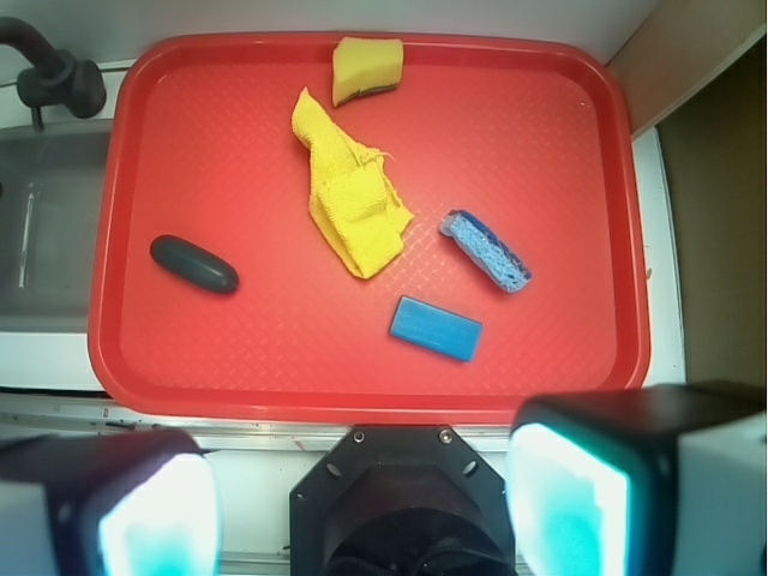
Prompt: In image terms, which way, left or right, should the gripper shift to go from the plastic pickle near (192, 264) over to the blue block near (435, 327)?
Response: Right.

Prompt: To carry the light blue sponge near (485, 250) over to the plastic pickle near (192, 264), should the arm head toward the left side of the frame?
Response: Yes.

Prompt: Suppose a caption reads 'the light blue sponge near (485, 250) appears on the right side of the yellow sponge near (366, 67)'. Is the caption correct?
Response: Yes.

Prompt: In OpenGL-style texture coordinates with v = 0 at the bottom of the image, which has the greater v, the yellow sponge near (366, 67) or the plastic pickle near (192, 264)?
Response: The yellow sponge.

Prompt: Trimming the picture strip by strip from its bottom, does the blue block near (435, 327) survive longer than the yellow sponge near (366, 67)?
Response: No.

Prompt: Suppose another picture is butted against this photo's left edge. Is the red tray near (575, 169) nearer that shared border than the opposite edge?
Response: No.

